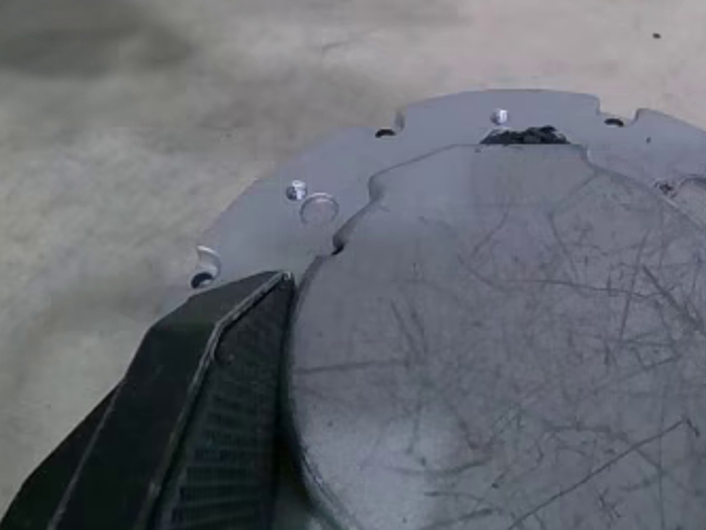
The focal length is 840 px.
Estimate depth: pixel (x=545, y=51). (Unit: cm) It's about 18.2 centimeters away.
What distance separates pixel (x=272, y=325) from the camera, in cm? Pixel (x=272, y=325) sits about 9.7 centimeters away.
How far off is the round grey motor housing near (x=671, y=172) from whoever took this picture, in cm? The depth is 11.1 centimeters.
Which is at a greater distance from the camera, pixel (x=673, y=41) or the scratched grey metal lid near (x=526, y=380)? Pixel (x=673, y=41), by depth.
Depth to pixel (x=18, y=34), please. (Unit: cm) Looks like 19.6 centimeters.
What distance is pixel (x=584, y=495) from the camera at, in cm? Estimated at 8.4 centimeters.
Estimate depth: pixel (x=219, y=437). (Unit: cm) Depth: 7.7 centimeters.
